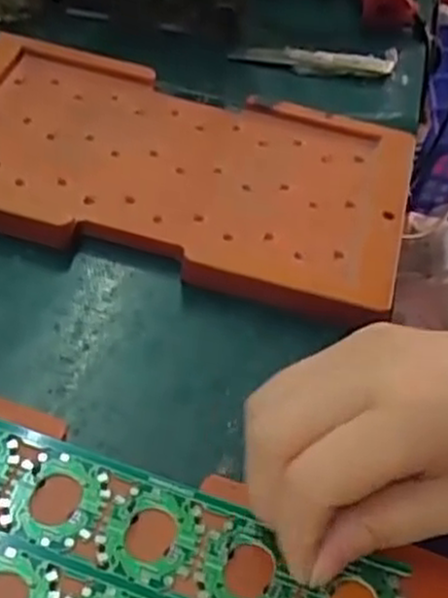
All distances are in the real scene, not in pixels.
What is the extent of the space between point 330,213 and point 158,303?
0.100 metres

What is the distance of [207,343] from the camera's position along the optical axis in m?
0.334

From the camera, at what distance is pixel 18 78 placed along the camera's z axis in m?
0.429

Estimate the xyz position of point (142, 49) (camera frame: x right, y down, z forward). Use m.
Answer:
(-0.051, -0.155, 0.503)

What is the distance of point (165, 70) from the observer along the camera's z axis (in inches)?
19.43

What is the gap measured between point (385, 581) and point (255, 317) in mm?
136

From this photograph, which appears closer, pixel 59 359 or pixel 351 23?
pixel 59 359

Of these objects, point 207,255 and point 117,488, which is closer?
point 117,488

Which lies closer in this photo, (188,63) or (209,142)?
(209,142)

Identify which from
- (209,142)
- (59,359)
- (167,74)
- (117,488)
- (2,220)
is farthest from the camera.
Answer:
(167,74)

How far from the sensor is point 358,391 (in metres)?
0.228

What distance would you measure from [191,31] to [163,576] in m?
0.365

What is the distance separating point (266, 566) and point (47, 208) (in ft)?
0.643

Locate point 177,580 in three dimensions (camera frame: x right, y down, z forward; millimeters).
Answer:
(-15, 89, 240)

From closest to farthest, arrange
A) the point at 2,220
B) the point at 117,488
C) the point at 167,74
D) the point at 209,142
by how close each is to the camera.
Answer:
the point at 117,488 < the point at 2,220 < the point at 209,142 < the point at 167,74

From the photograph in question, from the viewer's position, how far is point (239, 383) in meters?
0.317

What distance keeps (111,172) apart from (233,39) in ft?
0.531

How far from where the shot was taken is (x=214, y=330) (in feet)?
1.122

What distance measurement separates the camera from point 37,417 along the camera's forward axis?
0.905 feet

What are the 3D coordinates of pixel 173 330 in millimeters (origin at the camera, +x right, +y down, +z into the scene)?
(-22, 14, 337)

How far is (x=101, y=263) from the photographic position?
1.171 ft

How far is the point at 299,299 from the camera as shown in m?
0.345

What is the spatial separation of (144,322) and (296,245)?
3.26 inches
